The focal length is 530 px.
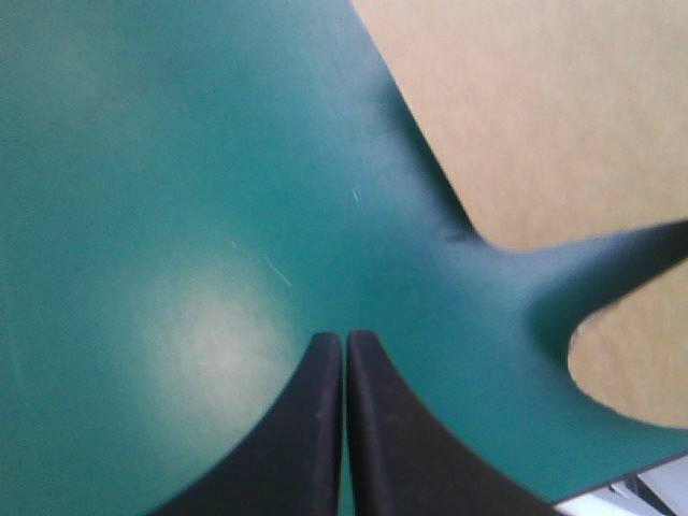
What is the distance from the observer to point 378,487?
0.208 ft

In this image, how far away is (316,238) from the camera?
253mm

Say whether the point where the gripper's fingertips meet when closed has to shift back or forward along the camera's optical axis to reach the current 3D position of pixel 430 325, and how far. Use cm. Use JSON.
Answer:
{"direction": "forward", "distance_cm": 12.4}

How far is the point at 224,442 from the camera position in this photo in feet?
0.839

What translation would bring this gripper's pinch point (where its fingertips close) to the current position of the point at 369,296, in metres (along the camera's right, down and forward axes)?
(0.012, -0.001, 0.128)

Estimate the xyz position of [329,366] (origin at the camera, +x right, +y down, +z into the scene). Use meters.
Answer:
(-0.002, 0.025, 0.098)

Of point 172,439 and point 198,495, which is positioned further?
point 172,439

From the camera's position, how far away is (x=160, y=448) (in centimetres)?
26.0

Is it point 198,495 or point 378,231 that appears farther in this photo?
point 378,231

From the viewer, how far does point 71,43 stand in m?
0.279

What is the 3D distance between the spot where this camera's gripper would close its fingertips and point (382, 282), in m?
0.129

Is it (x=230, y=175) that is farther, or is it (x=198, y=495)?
(x=230, y=175)

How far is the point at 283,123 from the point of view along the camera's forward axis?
10.20 inches

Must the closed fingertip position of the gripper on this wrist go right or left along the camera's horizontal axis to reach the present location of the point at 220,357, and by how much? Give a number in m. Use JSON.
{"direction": "left", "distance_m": 0.059}

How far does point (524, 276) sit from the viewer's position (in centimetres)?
23.8

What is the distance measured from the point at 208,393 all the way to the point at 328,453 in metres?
0.201

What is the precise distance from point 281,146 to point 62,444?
18.4cm

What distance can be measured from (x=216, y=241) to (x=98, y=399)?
0.323 feet

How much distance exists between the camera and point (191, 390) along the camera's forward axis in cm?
25.9

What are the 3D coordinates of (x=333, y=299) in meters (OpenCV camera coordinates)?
(-0.003, 0.032, 0.251)

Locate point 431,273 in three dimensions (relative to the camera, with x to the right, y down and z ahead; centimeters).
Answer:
(4.2, 1.9, 24.5)

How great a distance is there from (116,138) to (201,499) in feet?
0.805

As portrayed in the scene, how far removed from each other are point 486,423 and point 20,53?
0.977 ft

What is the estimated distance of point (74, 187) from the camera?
0.898 ft

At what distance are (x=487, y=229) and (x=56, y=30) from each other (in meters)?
0.242
